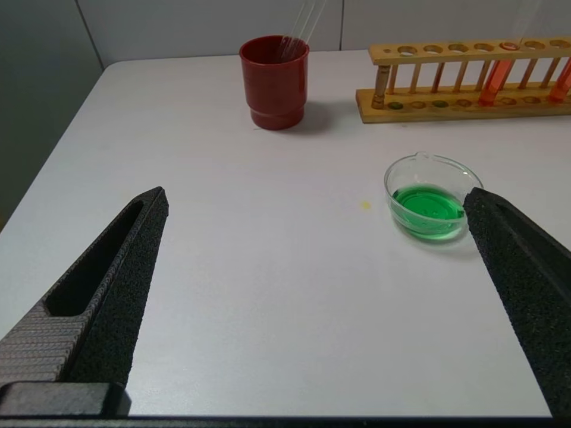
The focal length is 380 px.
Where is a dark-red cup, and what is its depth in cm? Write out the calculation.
Position in the image: (273, 79)
Endpoints: (271, 35), (285, 128)
Size in pixels = sqrt((285 - 271)^2 + (128 - 35)^2) = 94 px
Real size: about 11.5 cm
Depth = focal length * real size / size in pixels = 380 * 11.5 / 94 = 46.5 cm
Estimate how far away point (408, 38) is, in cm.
63.8
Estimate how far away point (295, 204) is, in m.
0.398
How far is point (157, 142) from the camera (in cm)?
48.1
